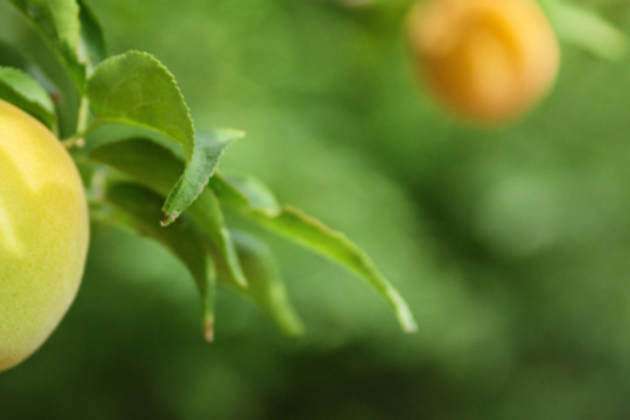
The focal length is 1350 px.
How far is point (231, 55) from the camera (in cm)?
63.3
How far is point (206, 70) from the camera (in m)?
0.637
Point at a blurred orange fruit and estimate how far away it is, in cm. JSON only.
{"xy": [483, 48], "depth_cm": 46.1}
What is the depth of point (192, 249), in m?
0.218
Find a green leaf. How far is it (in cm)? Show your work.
Pixel: (311, 238)
Opposite edges: (216, 175), (417, 325)
Size in pixels = √((417 - 216)² + (325 - 175)²) = 251 px
Physical size ≈ 3.9 cm
Depth = focal length × physical size / size in pixels = 1350 × 3.9 / 251 = 21.0 cm
